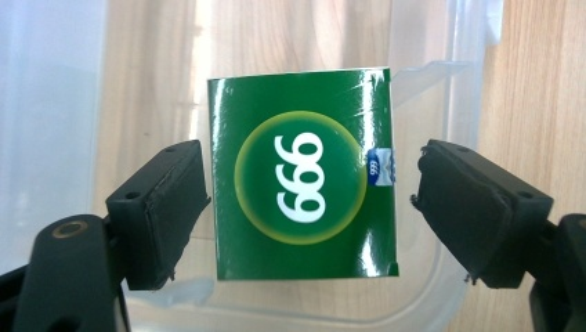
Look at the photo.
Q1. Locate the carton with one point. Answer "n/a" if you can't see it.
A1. <304, 187>

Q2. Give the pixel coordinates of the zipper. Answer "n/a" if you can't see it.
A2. n/a

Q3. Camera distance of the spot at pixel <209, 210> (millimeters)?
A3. I'd estimate 209 mm.

